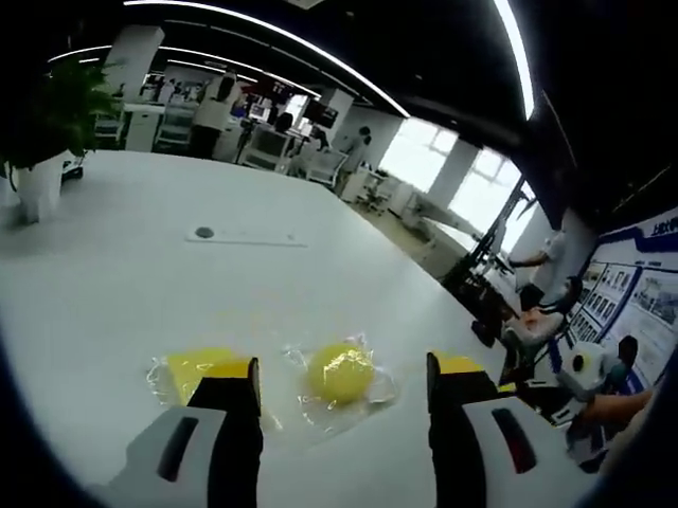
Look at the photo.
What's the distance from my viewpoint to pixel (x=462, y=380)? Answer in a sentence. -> It's roughly 6.4 centimeters from the lens.
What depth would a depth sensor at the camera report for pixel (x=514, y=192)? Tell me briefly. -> Estimated at 75.6 centimeters.
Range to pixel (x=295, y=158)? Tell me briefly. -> Close to 307.0 centimeters.
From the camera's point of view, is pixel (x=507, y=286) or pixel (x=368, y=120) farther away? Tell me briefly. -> Pixel (x=368, y=120), by depth.
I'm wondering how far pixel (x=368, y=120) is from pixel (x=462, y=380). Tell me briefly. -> About 677.1 centimeters apart.
